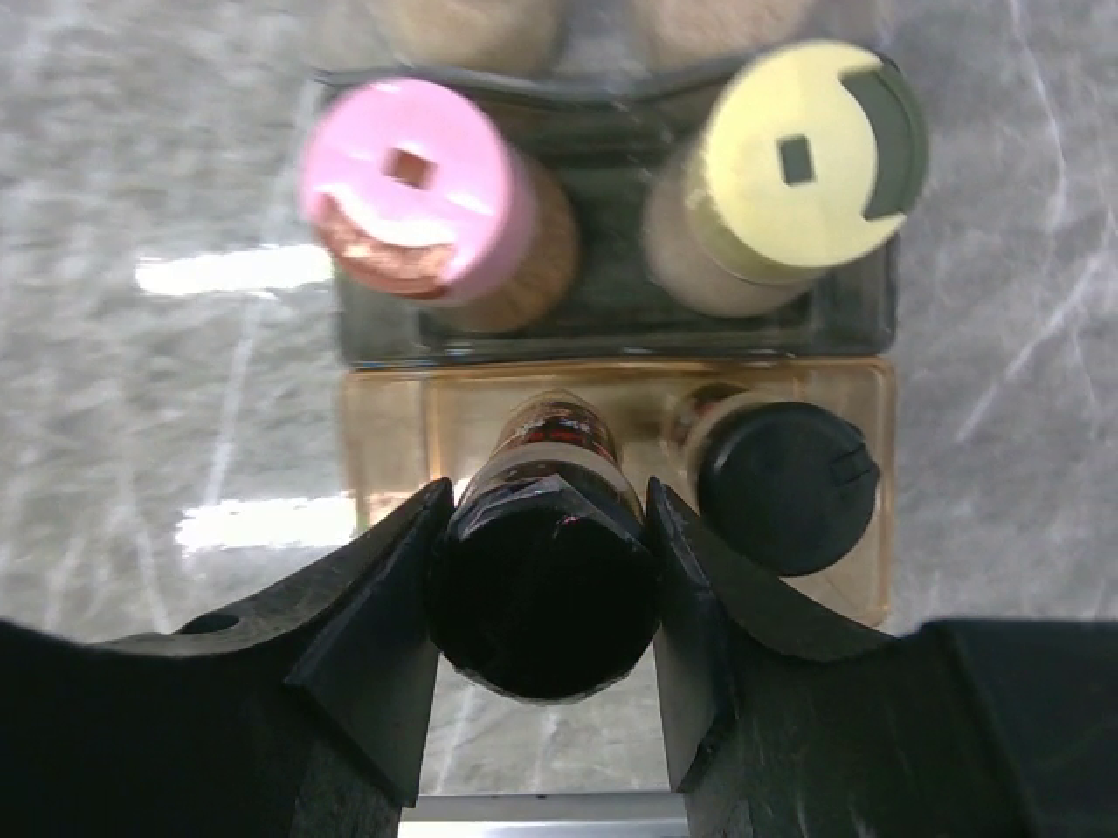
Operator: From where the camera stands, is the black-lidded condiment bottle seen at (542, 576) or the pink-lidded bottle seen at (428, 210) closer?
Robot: The black-lidded condiment bottle.
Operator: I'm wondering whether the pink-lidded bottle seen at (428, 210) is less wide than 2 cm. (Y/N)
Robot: N.
